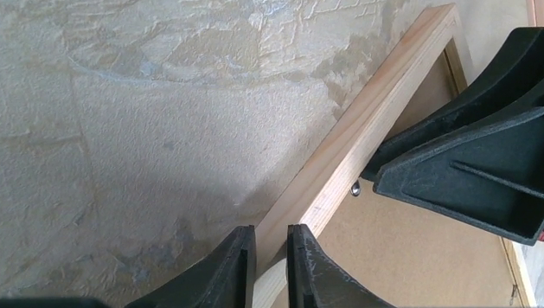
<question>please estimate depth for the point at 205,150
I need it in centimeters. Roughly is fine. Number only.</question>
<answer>15</answer>
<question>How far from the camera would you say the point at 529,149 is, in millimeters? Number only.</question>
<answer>164</answer>
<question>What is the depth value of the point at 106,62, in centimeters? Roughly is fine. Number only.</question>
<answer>12</answer>
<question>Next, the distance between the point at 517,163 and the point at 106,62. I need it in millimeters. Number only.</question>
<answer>176</answer>
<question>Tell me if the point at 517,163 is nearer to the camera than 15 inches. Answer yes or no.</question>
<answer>yes</answer>
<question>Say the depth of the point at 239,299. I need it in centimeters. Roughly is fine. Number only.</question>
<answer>10</answer>
